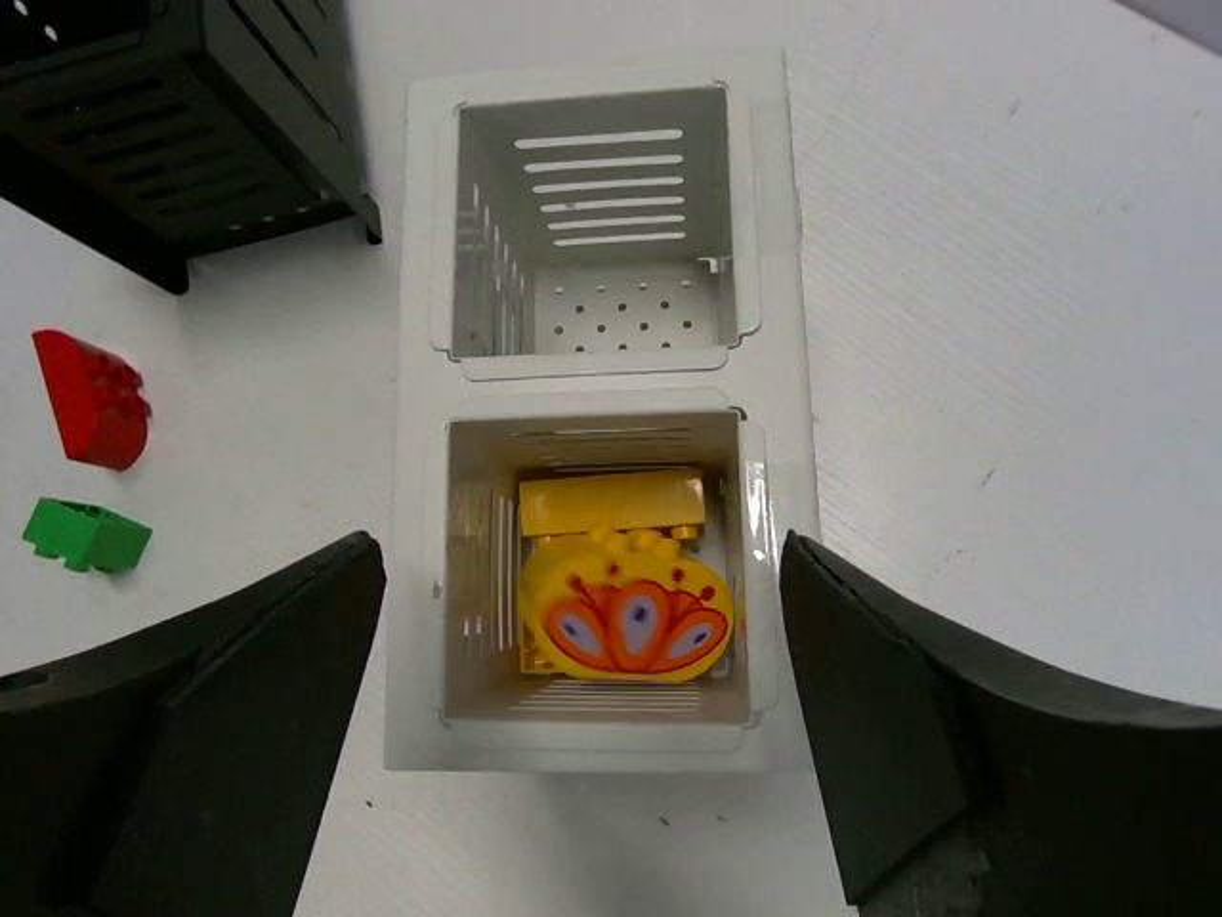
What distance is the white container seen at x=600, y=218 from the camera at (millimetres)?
Roughly 272 millimetres.
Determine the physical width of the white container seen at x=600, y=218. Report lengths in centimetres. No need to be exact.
Looks like 10 centimetres.
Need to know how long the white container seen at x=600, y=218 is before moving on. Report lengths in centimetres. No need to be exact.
18 centimetres, roughly.
